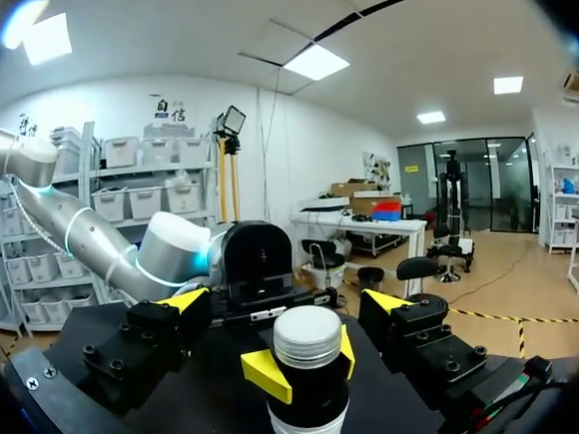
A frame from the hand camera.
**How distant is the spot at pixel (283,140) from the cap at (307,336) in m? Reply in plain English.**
2.66m or so.

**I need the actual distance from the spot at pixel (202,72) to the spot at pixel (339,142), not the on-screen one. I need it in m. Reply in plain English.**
I get 2.30m.

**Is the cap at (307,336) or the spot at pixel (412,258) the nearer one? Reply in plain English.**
I'd say the cap at (307,336).

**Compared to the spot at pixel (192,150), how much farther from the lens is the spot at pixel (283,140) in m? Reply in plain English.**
Roughly 1.02m farther from the camera.

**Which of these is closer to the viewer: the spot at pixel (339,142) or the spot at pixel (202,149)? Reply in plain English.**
Going with the spot at pixel (202,149).

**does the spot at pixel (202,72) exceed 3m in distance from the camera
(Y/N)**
N

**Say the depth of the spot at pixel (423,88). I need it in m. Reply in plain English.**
Maybe 2.09m.

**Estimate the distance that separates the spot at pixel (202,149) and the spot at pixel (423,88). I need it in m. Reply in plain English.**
Around 2.94m.

